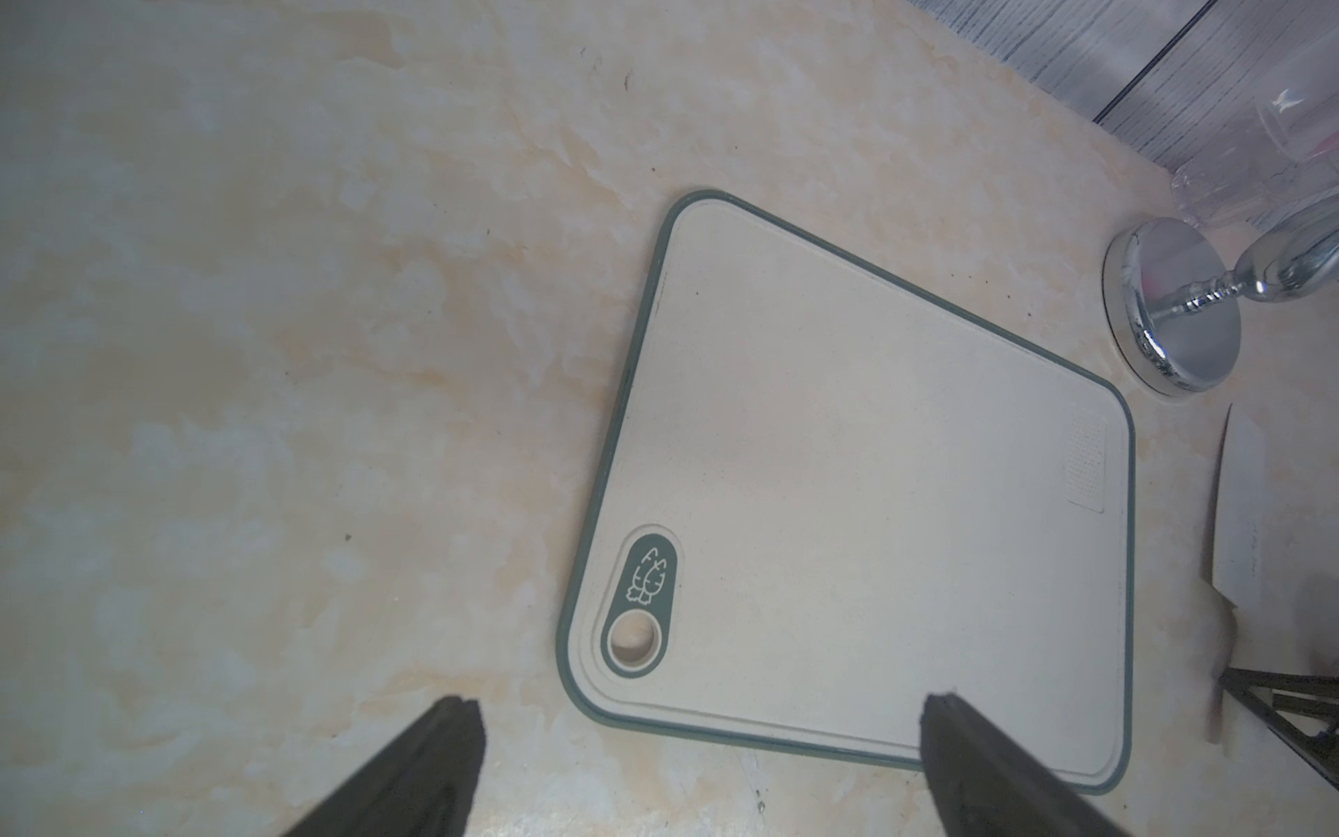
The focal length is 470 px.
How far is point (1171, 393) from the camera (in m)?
0.40
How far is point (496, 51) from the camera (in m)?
0.26
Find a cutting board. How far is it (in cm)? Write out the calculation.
Position in the image: (858, 538)
Opposite edges: (833, 756), (902, 279)
Apparent span = √((902 − 833)² + (756 − 279)²) = 482 px
Physical span ≈ 28.1 cm
Depth = focal length × physical span ÷ apparent span = 470 × 28.1 ÷ 482 = 27.4 cm
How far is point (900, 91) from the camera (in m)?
0.35
